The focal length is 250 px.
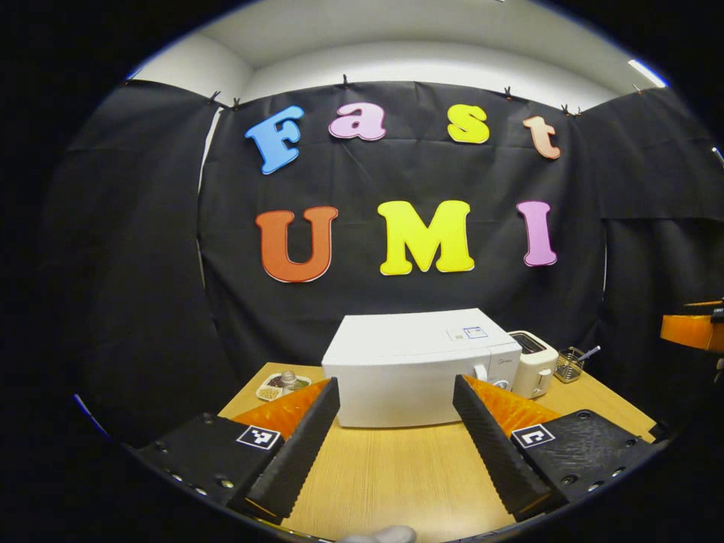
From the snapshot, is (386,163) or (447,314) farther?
(386,163)

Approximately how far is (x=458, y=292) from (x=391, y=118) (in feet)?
2.696

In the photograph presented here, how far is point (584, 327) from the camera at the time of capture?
717mm

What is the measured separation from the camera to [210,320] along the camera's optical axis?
79.9 cm

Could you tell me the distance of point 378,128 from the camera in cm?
78.4

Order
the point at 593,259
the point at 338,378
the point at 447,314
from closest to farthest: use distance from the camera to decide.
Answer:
the point at 338,378 → the point at 447,314 → the point at 593,259

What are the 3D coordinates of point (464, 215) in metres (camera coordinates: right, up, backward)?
(0.370, 0.239, -0.808)

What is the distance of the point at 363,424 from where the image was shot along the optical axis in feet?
1.462

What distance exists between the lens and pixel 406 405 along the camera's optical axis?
0.413 meters

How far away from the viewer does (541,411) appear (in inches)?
2.78

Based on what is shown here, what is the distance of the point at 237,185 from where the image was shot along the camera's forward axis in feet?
2.640

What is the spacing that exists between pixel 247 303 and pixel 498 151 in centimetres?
119.6

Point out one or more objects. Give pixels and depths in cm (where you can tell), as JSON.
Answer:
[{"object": "white microwave", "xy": [409, 362], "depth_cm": 38.9}, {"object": "wooden table", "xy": [388, 468]}]

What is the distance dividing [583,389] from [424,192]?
36.30 inches

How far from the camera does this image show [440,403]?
1.332 feet

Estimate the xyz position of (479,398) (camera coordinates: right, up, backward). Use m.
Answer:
(0.060, -0.078, -0.101)

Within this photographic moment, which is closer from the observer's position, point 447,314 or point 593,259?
point 447,314

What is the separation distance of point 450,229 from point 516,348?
56.8 centimetres
